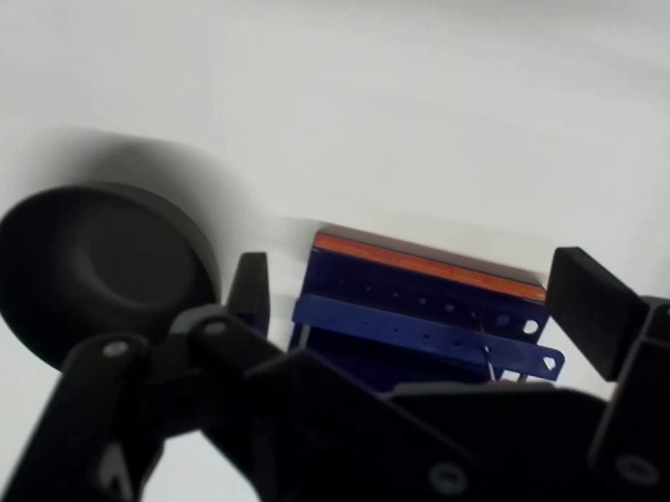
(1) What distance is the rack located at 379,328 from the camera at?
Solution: The rack located at 379,328 appears at a camera distance of 37.9 cm.
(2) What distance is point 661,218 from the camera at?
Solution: Point 661,218 appears at a camera distance of 39.8 cm.
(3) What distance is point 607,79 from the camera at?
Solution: Point 607,79 appears at a camera distance of 36.5 cm.
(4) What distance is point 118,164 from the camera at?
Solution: Point 118,164 appears at a camera distance of 41.1 cm.
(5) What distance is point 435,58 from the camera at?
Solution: Point 435,58 appears at a camera distance of 36.7 cm.
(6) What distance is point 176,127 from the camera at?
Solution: Point 176,127 appears at a camera distance of 39.8 cm.
